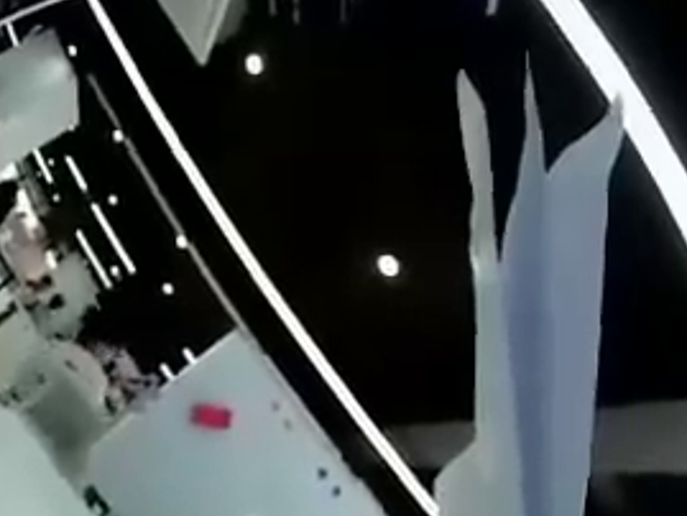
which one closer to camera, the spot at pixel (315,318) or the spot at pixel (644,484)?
The spot at pixel (644,484)
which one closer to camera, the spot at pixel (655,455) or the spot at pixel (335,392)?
The spot at pixel (655,455)
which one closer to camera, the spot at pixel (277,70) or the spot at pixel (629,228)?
The spot at pixel (629,228)
